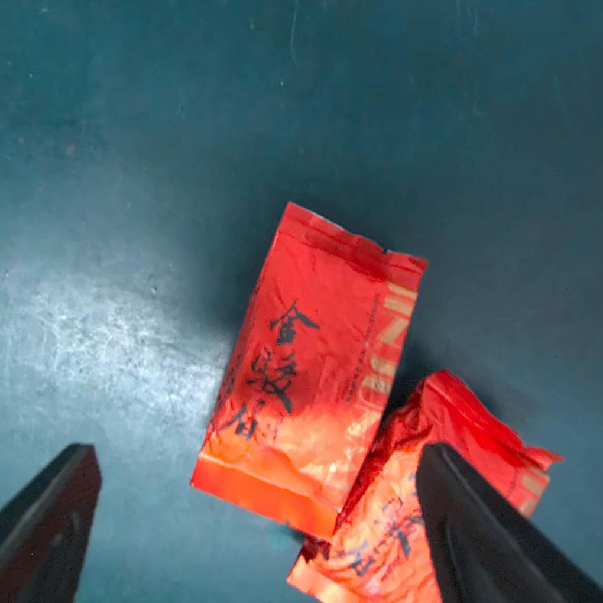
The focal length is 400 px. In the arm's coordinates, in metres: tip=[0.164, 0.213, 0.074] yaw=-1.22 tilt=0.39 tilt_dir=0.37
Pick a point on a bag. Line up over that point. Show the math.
Bag: at (310, 375)
Going straight down, the gripper lands at: (248, 396)
Offset right in the picture ~ 0.021 m
Offset up in the picture ~ 0.007 m
Picture right, in the arm's axes = (cos(yaw), sin(yaw)) = (cos(-1.22), sin(-1.22)) = (0.344, -0.939)
Picture up, in the arm's axes = (-sin(yaw), cos(yaw)) = (0.939, 0.344)
Move = offset right * picture right + offset up * picture up = 0.021 * (0.344, -0.939) + 0.007 * (0.939, 0.344) = (0.014, -0.017) m
Goal = tip + move = (0.164, 0.213) + (0.014, -0.017) = (0.178, 0.196) m
Distance to move = sqrt(0.014**2 + (-0.017)**2) = 0.022 m
Already lined up (within 0.02 m)? 0.022 >= 0.02, so no
